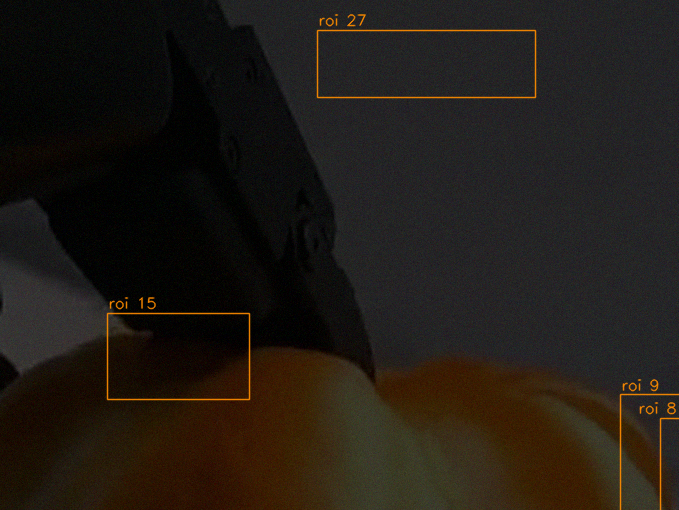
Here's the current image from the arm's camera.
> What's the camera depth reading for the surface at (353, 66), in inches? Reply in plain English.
It's 16.5 inches away.
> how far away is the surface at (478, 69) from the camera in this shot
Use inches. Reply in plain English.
Around 16.4 inches.
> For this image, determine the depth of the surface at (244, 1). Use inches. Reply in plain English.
16.2 inches, roughly.
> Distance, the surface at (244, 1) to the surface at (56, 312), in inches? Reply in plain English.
Straight line: 5.8 inches.
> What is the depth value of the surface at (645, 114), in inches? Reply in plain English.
About 16.6 inches from the camera.
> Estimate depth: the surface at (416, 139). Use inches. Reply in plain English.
That's 16.9 inches.
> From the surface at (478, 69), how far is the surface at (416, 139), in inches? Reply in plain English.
That's roughly 1.4 inches.
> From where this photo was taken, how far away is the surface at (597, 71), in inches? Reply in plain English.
About 16.4 inches.
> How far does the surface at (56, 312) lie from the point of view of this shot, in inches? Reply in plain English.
Somewhere near 15.4 inches.
